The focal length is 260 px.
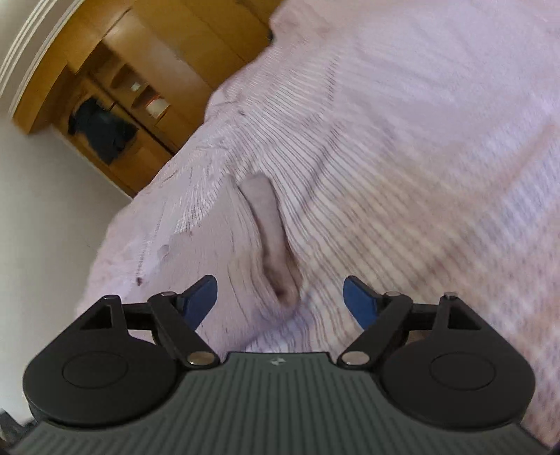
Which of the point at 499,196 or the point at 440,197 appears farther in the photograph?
the point at 440,197

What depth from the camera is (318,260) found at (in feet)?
0.641

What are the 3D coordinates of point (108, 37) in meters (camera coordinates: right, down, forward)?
(-1.803, -1.898, 1.812)

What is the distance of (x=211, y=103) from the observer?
3.984 ft

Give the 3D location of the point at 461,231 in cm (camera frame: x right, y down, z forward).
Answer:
(11.1, 0.9, 12.9)

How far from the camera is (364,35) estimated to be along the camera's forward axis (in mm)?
335

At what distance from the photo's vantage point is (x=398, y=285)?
0.458 feet

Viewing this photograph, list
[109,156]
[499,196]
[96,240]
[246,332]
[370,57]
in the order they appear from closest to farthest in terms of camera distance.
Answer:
1. [499,196]
2. [246,332]
3. [370,57]
4. [96,240]
5. [109,156]

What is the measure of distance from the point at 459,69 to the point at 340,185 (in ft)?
0.661

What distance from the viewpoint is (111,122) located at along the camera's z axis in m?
2.625

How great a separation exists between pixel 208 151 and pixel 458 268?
0.737m

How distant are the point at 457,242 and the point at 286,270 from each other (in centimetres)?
12.9

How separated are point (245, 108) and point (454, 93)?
2.093ft

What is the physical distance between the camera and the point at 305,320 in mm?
167

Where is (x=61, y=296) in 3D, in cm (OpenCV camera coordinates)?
(-188.5, 68.8, 159.5)

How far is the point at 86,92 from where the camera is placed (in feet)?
8.017

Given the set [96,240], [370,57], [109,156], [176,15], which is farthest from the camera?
[109,156]

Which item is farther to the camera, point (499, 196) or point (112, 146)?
point (112, 146)

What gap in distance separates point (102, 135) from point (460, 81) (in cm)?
357.0

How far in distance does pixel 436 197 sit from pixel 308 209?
117 millimetres

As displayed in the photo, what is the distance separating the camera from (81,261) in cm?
203.2

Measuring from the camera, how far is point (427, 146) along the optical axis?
19.0cm
